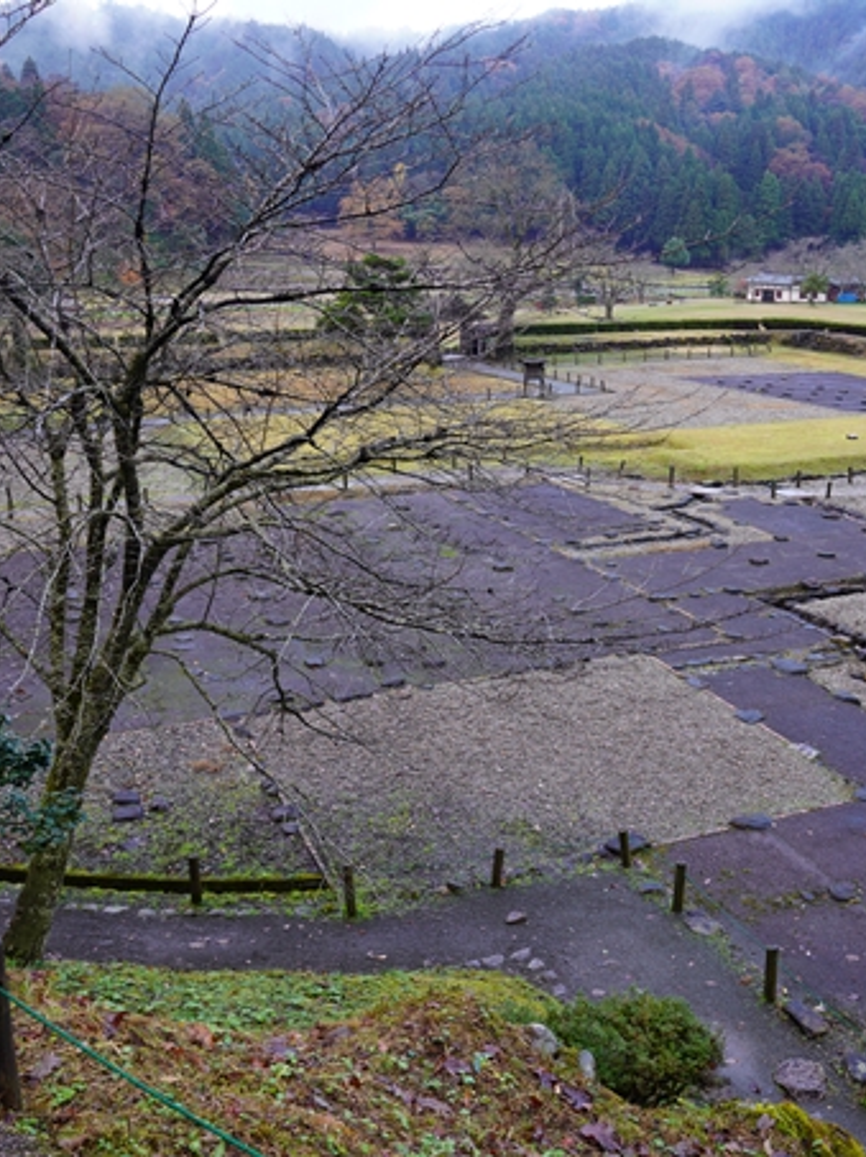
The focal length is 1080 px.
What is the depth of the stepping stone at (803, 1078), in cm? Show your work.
Edges: (772, 1077), (827, 1077)
True size ~ 38.6 cm
Size in the image = 827 - 772 = 55 px
Depth = focal length * true size / size in the image = 1080 * 38.6 / 55 = 758.0 cm
